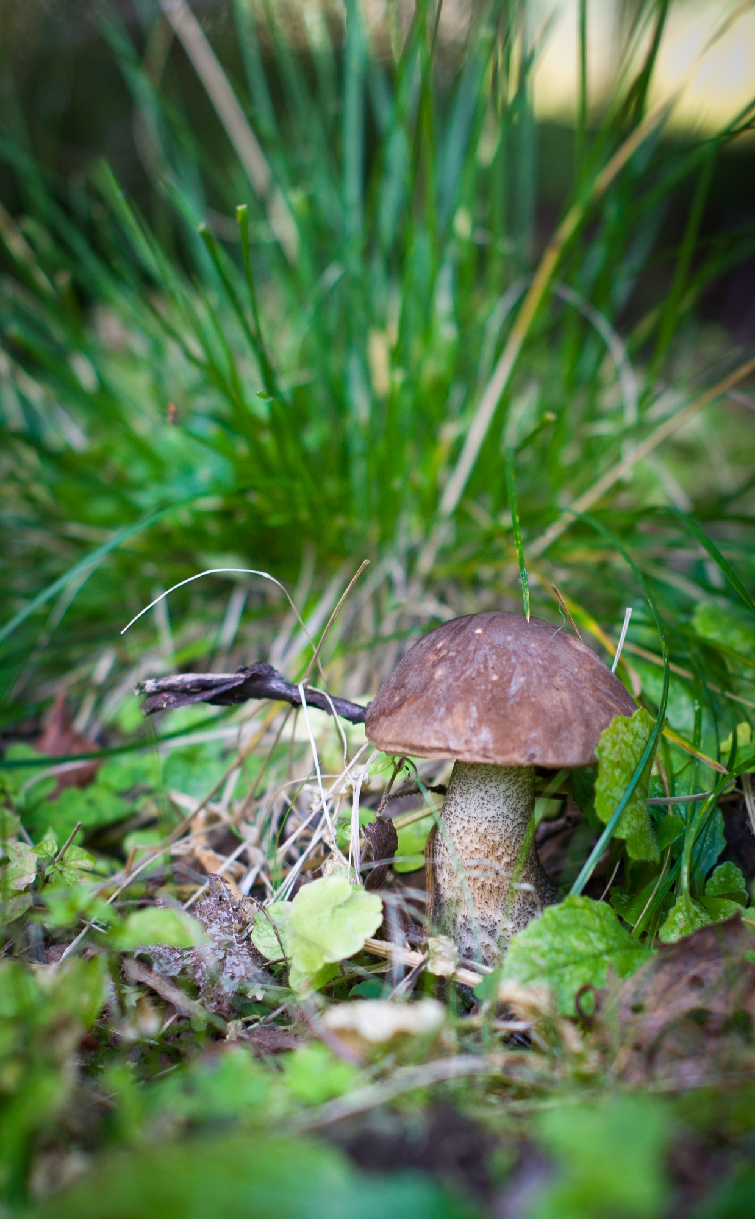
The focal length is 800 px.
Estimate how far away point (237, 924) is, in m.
0.229
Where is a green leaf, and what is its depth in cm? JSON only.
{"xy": [572, 949], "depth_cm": 19.4}
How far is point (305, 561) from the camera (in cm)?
37.8
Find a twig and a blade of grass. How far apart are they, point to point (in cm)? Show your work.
Twig: at (236, 690), depth: about 24.5 cm
Blade of grass: at (533, 308), depth: about 36.4 cm
Difference across the image: about 19.7 cm
Depth difference = 36.4 - 24.5 = 11.9 cm
Total distance = sqrt(difference across the image^2 + depth difference^2) = sqrt(19.7^2 + 11.9^2) = 23.0 cm
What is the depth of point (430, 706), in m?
0.202
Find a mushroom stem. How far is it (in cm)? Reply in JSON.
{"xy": [486, 859], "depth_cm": 23.1}
